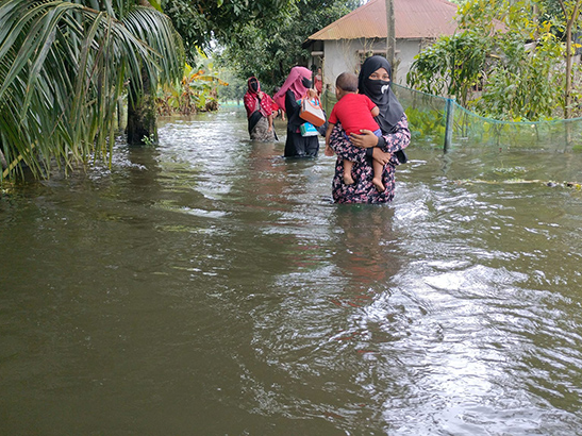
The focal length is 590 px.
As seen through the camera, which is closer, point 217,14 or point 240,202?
point 240,202

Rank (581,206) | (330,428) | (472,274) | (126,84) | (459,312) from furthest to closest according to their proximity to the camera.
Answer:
(581,206) → (126,84) → (472,274) → (459,312) → (330,428)

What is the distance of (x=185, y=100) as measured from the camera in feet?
88.4

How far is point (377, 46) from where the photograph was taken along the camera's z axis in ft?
71.4

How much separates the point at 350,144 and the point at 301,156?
4.72 meters

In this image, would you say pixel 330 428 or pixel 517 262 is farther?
pixel 517 262

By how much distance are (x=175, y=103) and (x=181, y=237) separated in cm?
2220

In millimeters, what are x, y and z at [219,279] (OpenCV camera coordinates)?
(-459, 395, 3814)

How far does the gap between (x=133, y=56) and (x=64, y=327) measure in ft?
5.64

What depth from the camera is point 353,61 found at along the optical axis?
21.9m

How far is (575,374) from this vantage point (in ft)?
8.36

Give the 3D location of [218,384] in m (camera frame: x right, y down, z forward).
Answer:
(-0.31, 0.71, 2.52)

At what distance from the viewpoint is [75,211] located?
576cm

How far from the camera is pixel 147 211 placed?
5803 millimetres

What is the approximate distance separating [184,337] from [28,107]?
5.61 ft

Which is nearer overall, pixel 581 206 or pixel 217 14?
pixel 581 206

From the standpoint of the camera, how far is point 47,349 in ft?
9.26

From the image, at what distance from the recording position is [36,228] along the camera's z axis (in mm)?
5071

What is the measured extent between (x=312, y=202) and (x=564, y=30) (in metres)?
6.76

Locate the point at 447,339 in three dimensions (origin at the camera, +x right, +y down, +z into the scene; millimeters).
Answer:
(786, 613, 2912)

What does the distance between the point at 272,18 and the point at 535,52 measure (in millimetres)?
5701

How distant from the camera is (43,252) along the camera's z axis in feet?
14.3

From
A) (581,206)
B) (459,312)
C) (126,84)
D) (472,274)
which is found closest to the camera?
(459,312)
